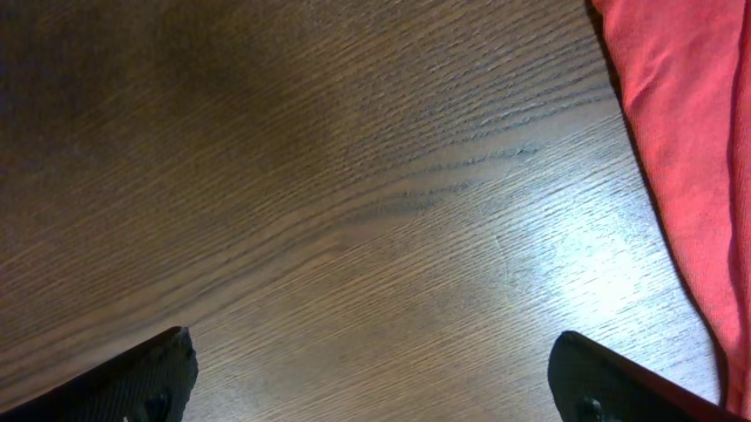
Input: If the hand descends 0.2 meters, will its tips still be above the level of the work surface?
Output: No.
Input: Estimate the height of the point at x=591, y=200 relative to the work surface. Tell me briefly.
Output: Its height is 0.000 meters.
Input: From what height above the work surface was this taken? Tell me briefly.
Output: The camera is at 0.166 meters.
